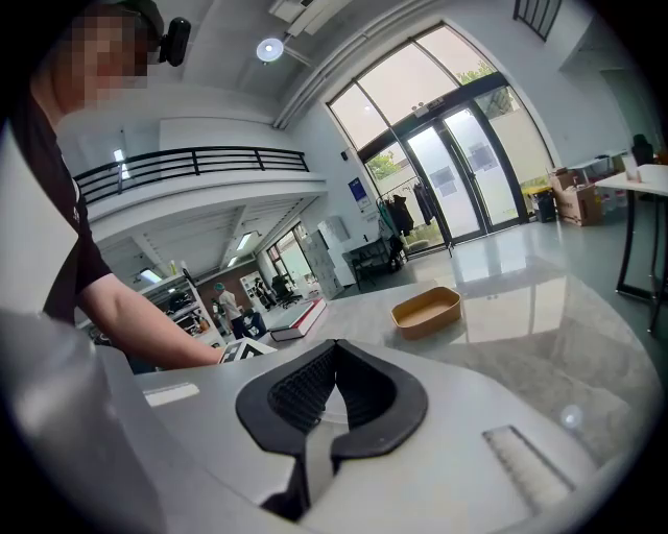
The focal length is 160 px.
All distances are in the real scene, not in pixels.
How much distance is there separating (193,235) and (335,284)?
359.2 centimetres

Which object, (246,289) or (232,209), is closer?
(232,209)

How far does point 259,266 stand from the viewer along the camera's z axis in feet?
17.183

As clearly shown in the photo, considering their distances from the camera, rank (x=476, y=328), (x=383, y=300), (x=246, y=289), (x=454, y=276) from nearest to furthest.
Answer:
(x=476, y=328) → (x=383, y=300) → (x=454, y=276) → (x=246, y=289)

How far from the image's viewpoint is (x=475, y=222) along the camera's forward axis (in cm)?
239.2

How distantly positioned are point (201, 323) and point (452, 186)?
15.904 ft

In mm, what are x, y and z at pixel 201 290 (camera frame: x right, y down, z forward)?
(-4850, 1031, 4585)

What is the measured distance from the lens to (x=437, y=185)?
2573 mm

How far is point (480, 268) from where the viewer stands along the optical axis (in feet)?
5.383

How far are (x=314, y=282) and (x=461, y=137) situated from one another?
5577mm

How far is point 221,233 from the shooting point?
3434 millimetres

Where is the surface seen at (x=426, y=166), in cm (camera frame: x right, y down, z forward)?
(174.1, -186.8, 255.7)

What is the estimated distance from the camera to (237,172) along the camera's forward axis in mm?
2179

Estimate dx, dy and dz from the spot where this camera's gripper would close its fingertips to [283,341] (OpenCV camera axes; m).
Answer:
(-0.220, 0.285, 0.499)

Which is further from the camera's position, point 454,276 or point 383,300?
point 454,276

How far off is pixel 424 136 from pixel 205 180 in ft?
12.745

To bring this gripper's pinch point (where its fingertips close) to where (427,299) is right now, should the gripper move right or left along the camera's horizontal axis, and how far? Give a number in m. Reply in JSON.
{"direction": "right", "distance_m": 0.262}

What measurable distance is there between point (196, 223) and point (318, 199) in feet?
9.521

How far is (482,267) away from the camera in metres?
1.634

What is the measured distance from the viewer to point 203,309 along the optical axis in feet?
5.163

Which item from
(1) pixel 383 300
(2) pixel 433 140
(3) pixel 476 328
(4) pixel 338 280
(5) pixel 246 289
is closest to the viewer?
(3) pixel 476 328

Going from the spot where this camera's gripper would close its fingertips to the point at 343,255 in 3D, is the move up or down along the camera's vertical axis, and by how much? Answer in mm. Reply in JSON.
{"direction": "up", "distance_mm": 204}

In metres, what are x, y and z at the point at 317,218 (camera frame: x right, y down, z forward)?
(-0.534, -1.202, 4.250)

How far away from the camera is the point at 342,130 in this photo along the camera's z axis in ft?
10.046

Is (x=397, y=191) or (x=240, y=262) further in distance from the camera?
(x=240, y=262)

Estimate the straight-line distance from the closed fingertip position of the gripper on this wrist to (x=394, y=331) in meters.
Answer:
0.357

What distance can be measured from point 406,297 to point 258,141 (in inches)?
172.82
